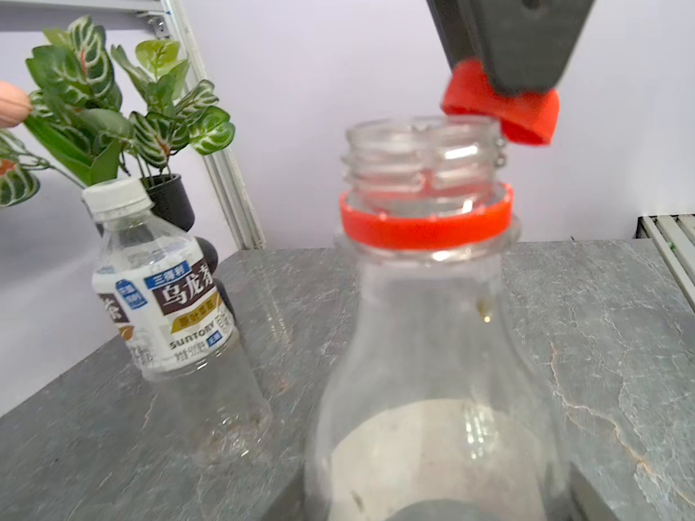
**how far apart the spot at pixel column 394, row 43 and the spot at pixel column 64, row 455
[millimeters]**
588 mm

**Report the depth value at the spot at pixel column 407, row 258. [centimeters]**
6.4 cm

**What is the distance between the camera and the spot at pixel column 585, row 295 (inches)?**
15.3 in

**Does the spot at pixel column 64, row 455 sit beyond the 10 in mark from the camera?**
yes

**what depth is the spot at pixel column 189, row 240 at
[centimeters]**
28.8 cm

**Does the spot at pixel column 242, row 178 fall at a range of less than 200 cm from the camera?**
yes

